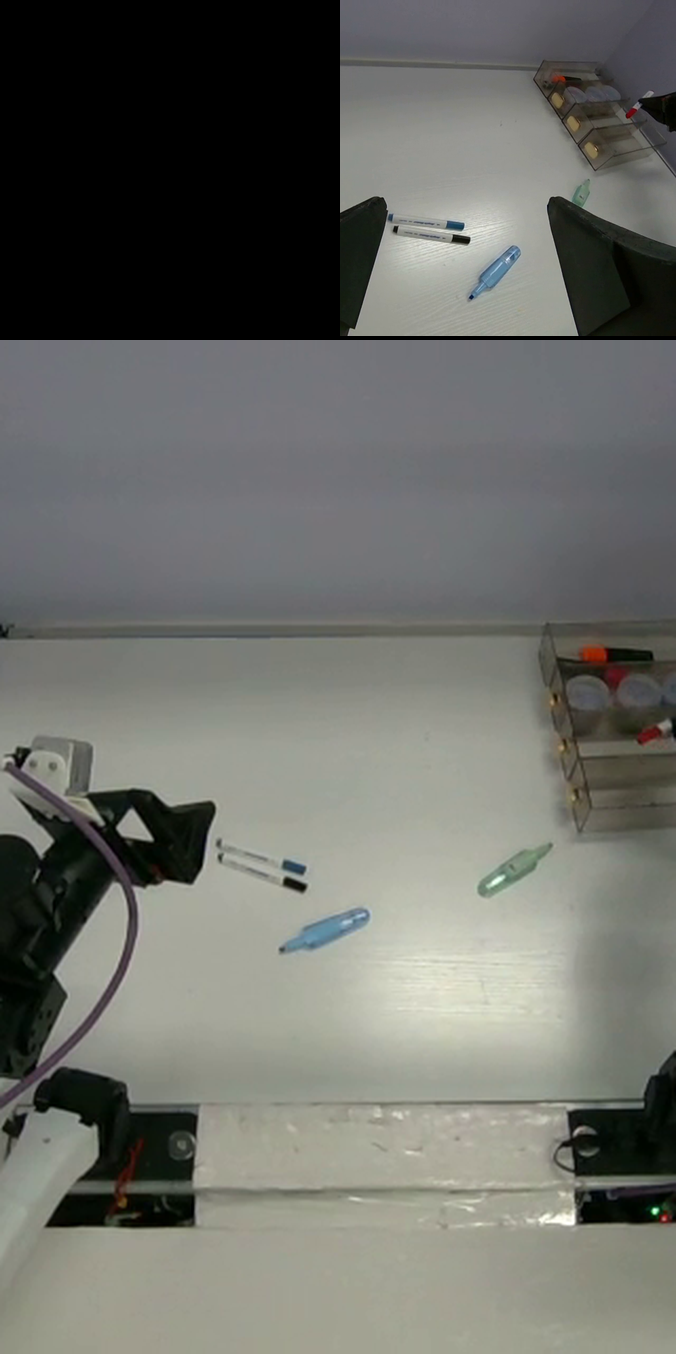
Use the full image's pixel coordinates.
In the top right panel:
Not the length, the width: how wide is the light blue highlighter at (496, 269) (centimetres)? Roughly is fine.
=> Roughly 3 cm.
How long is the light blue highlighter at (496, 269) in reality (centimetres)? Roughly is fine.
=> Approximately 12 cm.
